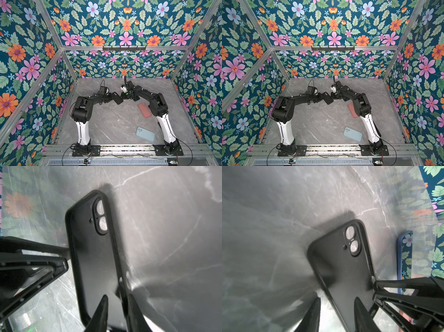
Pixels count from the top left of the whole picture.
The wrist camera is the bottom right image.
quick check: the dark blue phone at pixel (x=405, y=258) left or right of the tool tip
Going by the photo, right.

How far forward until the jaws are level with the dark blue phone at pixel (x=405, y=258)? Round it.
Still 12 cm.

